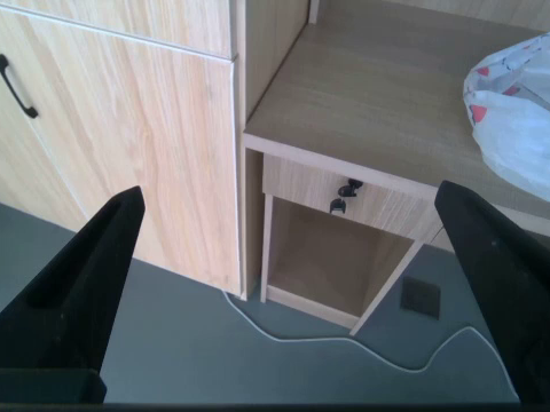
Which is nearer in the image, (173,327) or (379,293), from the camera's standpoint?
(379,293)

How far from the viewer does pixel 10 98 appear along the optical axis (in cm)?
67.8

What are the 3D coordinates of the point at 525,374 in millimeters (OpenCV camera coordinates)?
(58, 39, 91)

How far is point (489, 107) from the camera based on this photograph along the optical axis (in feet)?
1.696

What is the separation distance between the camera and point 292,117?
0.580m

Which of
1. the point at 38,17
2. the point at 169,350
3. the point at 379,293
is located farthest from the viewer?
the point at 169,350

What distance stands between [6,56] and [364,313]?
0.891m

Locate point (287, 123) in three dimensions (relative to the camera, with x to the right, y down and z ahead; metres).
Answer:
(0.018, -0.122, 0.572)

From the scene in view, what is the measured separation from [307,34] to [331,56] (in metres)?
0.074

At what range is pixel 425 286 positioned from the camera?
1.188 meters

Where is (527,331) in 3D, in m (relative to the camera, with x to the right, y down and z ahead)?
(0.057, 0.028, 0.089)

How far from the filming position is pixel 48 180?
87.9 centimetres

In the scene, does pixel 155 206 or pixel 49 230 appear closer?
pixel 155 206

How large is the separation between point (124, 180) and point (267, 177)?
12.72 inches

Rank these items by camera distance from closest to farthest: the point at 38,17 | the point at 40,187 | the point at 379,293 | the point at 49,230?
the point at 38,17, the point at 379,293, the point at 40,187, the point at 49,230

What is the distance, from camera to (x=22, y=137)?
30.27 inches

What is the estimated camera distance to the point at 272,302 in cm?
112.3

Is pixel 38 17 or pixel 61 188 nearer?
pixel 38 17

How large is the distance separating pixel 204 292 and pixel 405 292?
0.603 meters

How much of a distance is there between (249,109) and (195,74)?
9.3 cm

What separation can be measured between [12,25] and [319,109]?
0.468 m

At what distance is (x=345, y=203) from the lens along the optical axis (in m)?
0.590

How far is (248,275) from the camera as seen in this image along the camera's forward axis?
0.953 m
